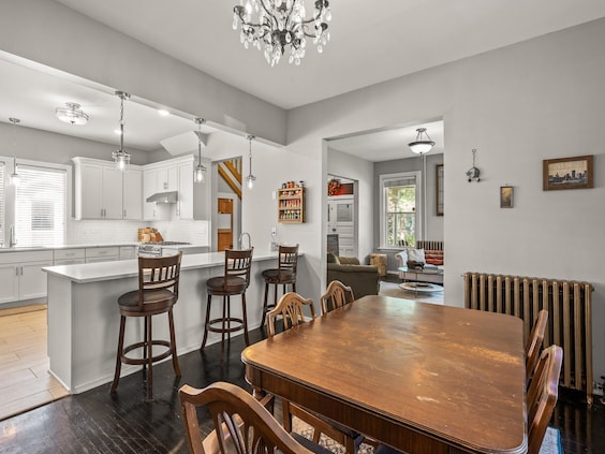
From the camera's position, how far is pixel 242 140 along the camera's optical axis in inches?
194

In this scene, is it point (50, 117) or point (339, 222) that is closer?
point (50, 117)

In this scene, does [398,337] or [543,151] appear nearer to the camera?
[398,337]

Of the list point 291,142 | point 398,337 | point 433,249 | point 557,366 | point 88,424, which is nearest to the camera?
point 557,366

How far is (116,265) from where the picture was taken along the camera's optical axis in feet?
9.61

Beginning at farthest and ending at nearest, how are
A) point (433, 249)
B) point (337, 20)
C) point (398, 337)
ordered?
point (433, 249), point (337, 20), point (398, 337)

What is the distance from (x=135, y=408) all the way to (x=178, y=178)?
4.29 meters

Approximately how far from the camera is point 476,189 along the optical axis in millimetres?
3055

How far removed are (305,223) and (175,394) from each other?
2521 mm

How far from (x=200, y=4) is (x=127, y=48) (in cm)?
82

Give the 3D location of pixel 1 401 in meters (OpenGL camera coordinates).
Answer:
(-2.22, -1.29, -2.21)

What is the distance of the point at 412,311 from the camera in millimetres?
2016

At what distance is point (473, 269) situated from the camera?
10.1ft

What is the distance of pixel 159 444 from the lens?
185cm

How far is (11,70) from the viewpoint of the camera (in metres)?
3.18

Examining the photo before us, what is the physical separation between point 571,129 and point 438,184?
4886 mm

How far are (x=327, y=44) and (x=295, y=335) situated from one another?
2531 mm

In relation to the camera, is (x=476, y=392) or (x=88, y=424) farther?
(x=88, y=424)

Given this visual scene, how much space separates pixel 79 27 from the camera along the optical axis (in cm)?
232

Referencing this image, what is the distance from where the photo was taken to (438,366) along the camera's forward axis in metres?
1.24

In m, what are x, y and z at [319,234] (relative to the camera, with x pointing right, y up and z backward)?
(0.21, -0.10, -4.14)

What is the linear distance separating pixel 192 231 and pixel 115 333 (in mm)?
3421

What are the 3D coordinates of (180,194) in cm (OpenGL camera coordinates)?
(-225, 59, -567)
